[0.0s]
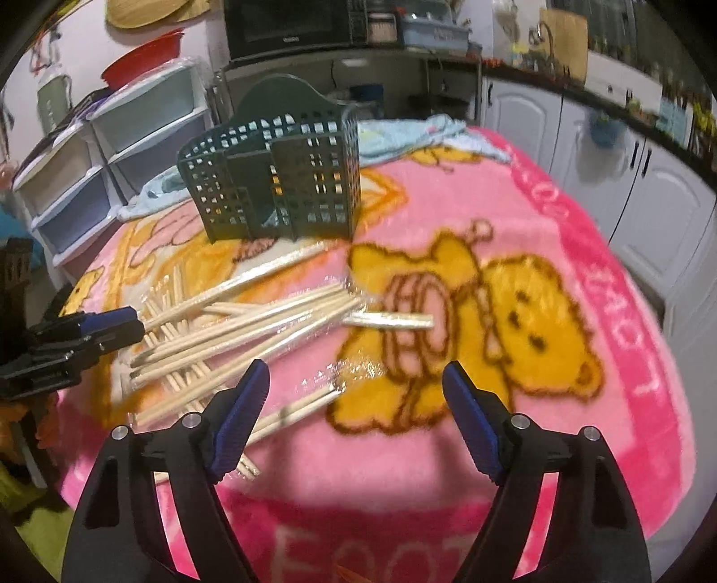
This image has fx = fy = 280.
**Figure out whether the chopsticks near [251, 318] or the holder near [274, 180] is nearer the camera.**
The chopsticks.

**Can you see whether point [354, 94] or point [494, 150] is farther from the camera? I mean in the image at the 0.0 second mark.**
Point [354, 94].

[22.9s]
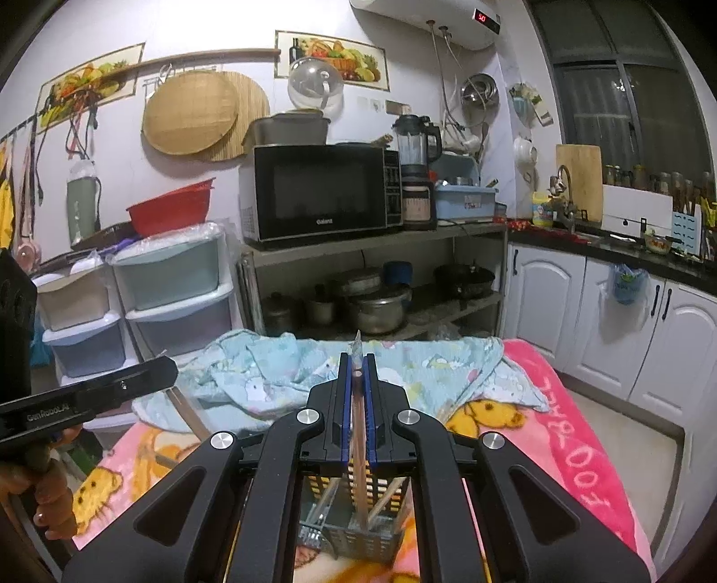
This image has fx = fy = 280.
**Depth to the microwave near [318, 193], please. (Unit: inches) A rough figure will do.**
28 inches.

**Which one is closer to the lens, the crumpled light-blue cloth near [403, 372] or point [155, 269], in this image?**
The crumpled light-blue cloth near [403, 372].

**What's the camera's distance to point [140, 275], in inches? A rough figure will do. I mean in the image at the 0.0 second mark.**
11 inches.

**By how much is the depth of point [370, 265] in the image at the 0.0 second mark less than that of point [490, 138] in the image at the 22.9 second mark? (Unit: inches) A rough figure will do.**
44 inches.

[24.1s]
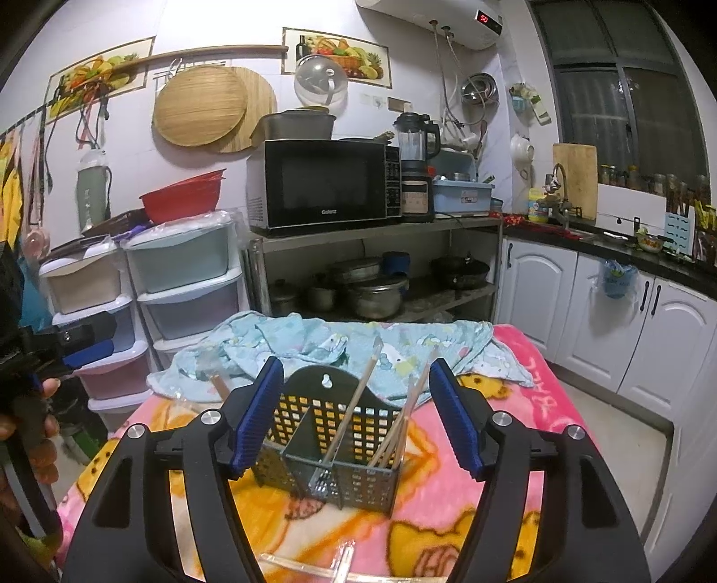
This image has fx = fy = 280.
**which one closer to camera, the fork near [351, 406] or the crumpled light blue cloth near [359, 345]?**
The fork.

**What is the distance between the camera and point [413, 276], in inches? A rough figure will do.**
59 inches.

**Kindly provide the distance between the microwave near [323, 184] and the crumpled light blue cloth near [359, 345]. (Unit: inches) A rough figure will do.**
19 inches.

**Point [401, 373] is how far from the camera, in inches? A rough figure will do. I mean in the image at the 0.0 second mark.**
7 inches.

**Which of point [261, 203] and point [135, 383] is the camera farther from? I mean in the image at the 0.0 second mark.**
Point [261, 203].

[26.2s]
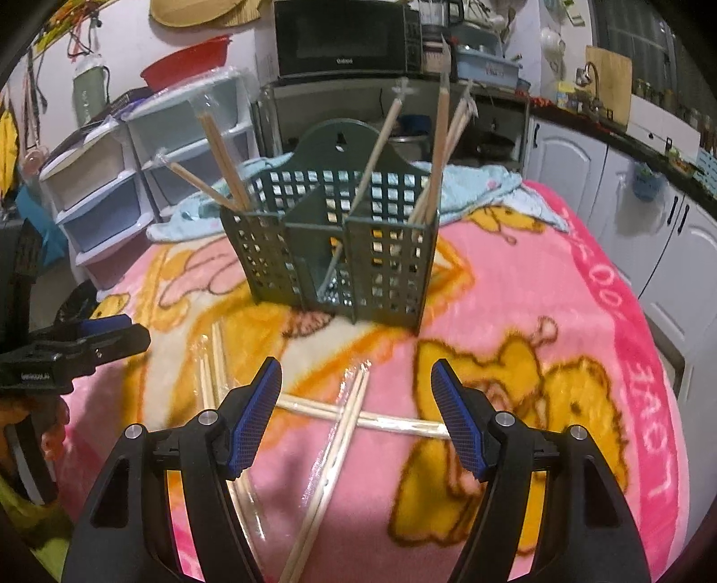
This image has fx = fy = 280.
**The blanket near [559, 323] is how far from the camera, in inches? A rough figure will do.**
8 inches.

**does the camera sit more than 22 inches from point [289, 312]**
No.

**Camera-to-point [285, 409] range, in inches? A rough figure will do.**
8 inches.

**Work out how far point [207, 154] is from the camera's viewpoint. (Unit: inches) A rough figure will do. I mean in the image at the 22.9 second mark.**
32 inches.

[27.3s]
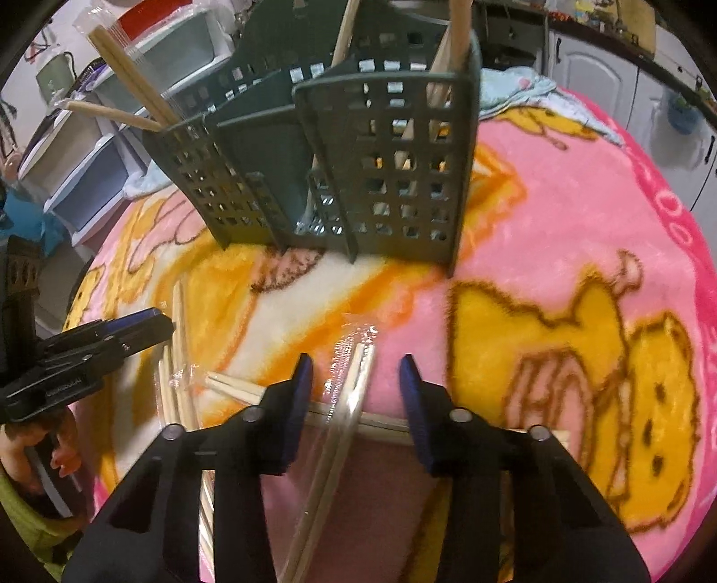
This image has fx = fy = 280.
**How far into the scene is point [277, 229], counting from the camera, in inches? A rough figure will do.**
6 inches.

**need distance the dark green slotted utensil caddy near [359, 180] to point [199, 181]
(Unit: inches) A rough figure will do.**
4 inches.

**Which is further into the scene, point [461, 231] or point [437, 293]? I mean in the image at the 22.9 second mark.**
Point [437, 293].

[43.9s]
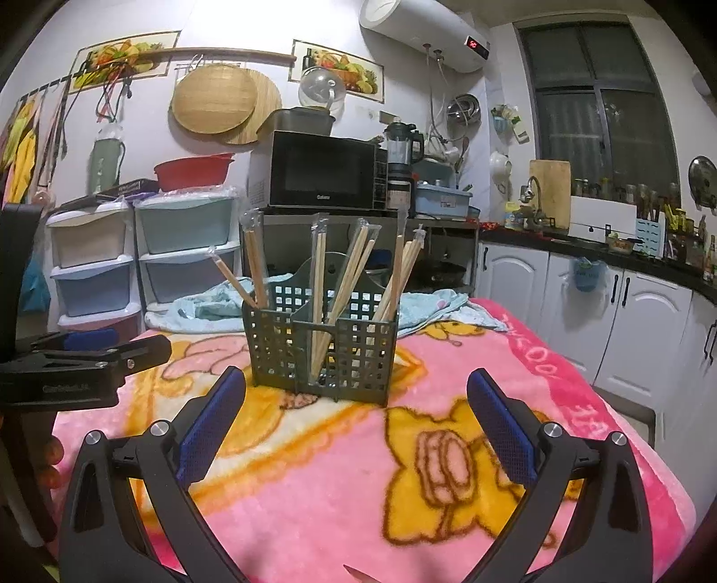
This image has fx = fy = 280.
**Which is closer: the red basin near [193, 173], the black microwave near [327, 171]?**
The red basin.

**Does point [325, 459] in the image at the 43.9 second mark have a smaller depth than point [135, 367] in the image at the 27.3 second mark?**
No.

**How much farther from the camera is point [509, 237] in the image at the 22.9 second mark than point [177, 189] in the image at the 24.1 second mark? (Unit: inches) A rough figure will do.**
24 inches.

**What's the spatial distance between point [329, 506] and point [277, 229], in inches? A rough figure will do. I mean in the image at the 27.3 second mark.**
6 inches.

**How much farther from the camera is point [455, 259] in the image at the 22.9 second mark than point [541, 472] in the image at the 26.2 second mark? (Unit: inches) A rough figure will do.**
55 inches.

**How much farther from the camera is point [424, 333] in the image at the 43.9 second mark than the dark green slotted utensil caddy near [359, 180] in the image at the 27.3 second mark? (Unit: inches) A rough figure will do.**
15 inches.

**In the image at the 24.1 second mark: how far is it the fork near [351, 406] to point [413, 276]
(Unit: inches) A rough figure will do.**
51 inches.

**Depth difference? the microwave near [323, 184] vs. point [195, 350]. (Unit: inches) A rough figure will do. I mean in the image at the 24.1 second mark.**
8 inches.

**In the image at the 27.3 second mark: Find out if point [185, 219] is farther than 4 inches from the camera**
Yes.

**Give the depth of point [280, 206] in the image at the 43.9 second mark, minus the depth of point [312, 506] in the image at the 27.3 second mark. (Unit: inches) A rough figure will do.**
28 inches.

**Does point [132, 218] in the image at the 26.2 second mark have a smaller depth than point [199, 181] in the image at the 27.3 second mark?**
No.

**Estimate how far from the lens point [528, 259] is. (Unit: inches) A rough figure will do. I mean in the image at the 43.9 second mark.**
47 inches.

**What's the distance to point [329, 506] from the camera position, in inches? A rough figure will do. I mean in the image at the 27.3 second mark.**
4 inches.

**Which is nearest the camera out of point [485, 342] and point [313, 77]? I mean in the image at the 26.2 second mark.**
Point [485, 342].

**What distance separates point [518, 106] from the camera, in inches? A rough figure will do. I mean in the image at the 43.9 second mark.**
56 inches.

